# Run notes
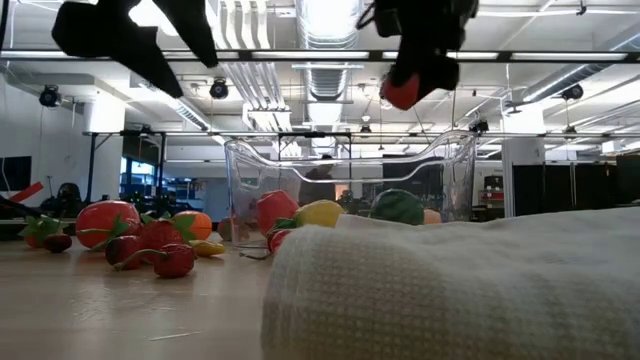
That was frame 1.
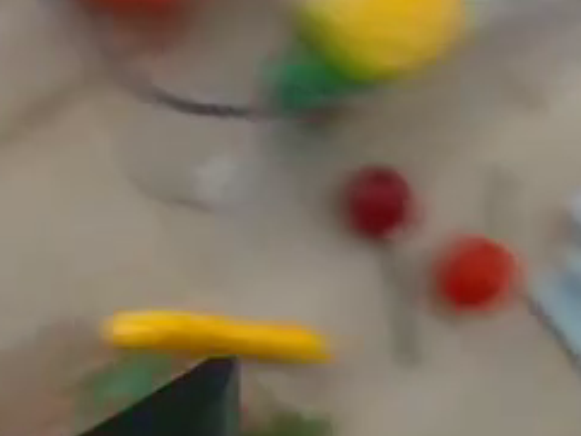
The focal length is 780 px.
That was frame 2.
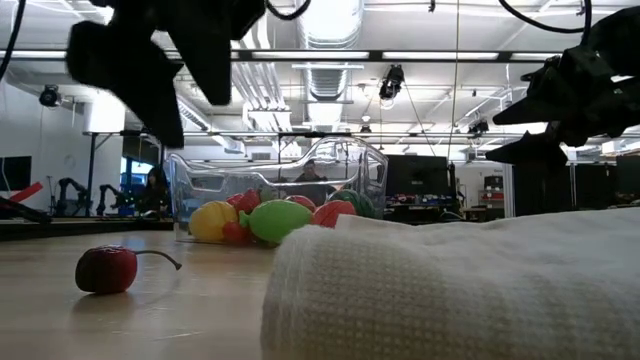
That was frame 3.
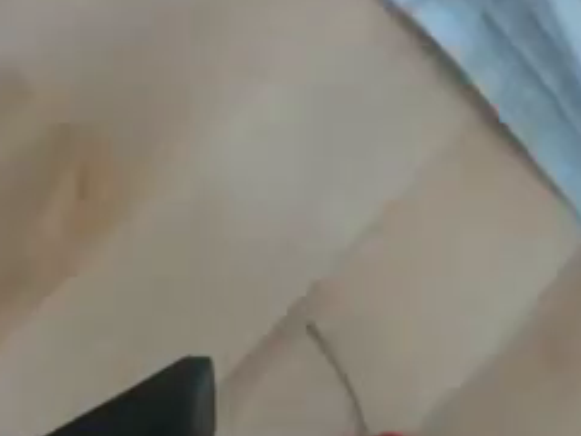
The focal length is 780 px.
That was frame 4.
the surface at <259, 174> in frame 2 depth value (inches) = 10.4
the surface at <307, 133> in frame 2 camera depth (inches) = 10.6
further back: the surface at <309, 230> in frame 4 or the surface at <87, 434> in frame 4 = surface at <309, 230> in frame 4
